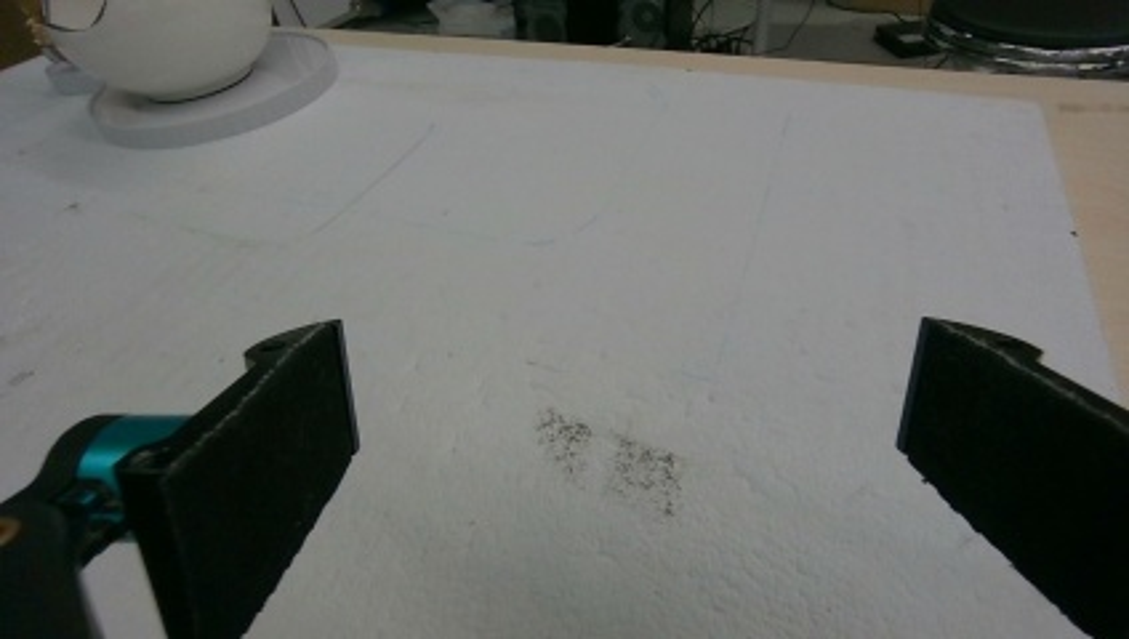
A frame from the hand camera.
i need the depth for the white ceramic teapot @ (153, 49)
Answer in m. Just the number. 0.346
